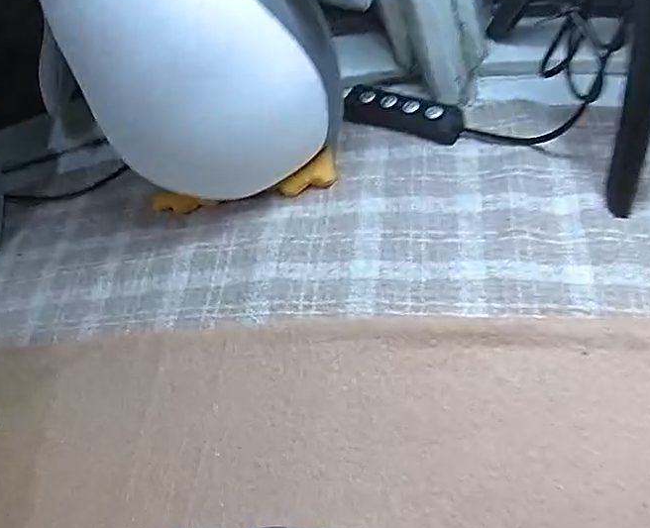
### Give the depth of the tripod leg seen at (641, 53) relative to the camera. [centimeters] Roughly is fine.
22

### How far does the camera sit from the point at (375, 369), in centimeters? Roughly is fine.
24

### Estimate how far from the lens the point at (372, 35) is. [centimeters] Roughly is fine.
37

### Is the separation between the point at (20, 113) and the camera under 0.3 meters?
Nope.

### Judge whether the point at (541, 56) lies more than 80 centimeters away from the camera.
Nope.

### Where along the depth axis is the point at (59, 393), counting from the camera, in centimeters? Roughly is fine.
28

